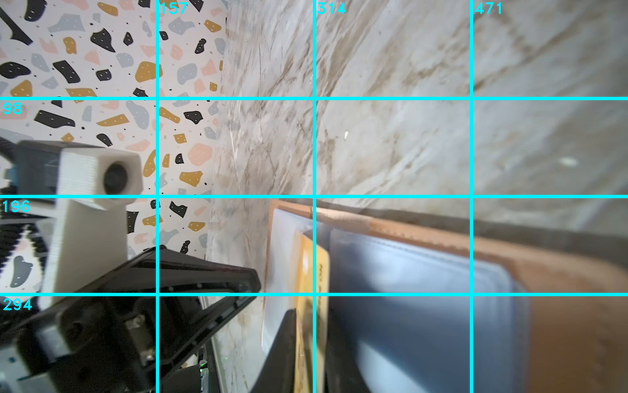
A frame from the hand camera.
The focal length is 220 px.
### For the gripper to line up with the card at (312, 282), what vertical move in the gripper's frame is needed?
To line the gripper up with the card at (312, 282) in its own frame, it must move 1.7 cm up.

